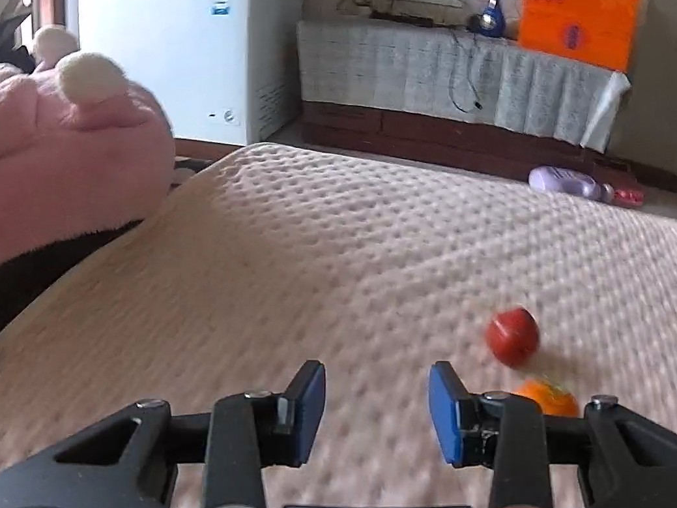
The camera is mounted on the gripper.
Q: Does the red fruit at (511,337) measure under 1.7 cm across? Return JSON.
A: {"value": false}
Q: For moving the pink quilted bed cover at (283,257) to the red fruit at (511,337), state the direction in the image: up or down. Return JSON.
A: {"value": "down"}
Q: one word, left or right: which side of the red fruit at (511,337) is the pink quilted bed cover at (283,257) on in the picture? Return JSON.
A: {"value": "left"}
